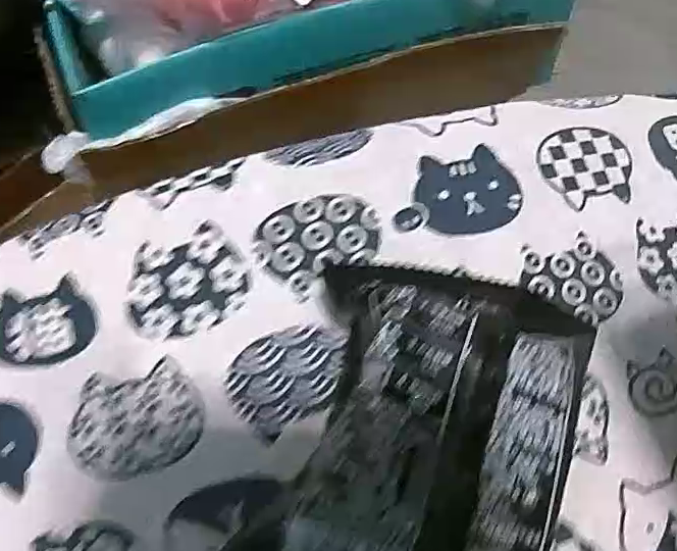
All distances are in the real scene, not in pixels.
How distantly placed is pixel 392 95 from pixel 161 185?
227mm

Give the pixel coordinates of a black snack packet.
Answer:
(431,453)

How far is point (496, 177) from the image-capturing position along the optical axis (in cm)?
22.2

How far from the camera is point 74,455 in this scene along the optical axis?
171 mm

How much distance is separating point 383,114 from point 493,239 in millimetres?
226

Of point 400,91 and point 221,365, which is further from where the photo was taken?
point 400,91

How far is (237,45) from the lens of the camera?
12.85 inches

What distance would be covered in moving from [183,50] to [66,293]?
0.571 ft

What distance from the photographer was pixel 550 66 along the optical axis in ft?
1.516

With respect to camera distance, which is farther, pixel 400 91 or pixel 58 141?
pixel 400 91

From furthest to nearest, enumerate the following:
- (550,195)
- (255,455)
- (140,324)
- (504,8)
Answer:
1. (504,8)
2. (550,195)
3. (140,324)
4. (255,455)

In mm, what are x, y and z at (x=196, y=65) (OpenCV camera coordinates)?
(-78, -118, 327)

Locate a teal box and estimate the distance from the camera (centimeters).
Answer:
(329, 35), 34.7 centimeters

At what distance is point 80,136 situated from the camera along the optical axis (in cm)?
34.6

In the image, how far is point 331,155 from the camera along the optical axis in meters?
0.223

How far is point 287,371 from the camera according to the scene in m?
0.192

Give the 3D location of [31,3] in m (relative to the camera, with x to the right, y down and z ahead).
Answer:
(-0.231, -0.220, 0.407)

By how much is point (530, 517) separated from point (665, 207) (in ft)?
0.471

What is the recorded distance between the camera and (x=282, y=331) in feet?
0.651
